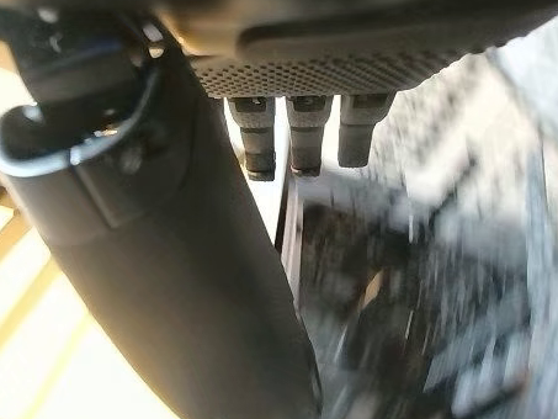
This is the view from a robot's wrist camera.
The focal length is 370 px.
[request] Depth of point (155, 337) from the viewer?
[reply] 6.7 cm
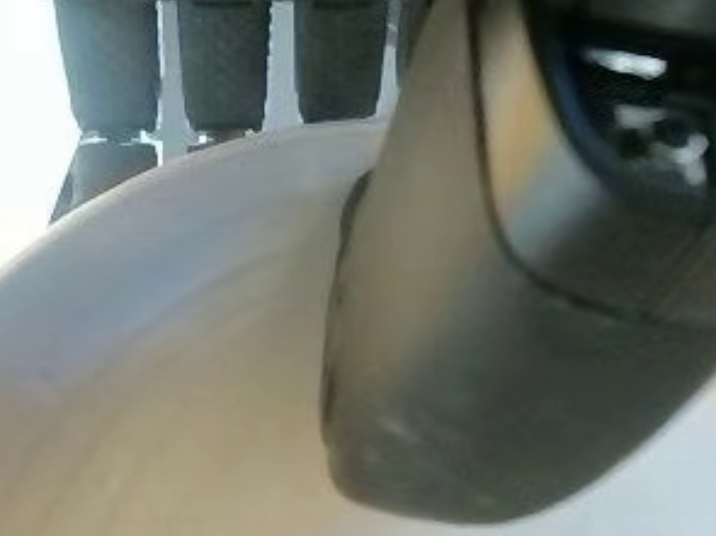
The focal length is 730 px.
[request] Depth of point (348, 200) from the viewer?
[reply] 10.3 cm
